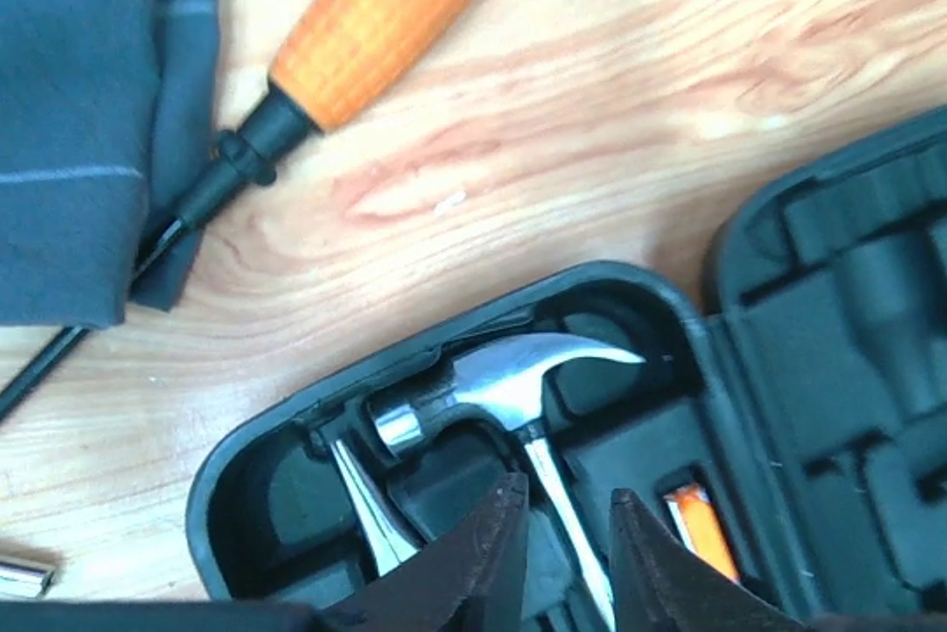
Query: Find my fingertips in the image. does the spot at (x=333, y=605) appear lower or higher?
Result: lower
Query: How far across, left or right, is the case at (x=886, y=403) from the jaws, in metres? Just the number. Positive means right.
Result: +0.102
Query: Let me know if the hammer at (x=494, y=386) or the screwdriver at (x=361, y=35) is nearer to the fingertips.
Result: hammer
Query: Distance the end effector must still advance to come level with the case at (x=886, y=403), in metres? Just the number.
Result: 0.064
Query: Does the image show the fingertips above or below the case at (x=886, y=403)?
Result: below
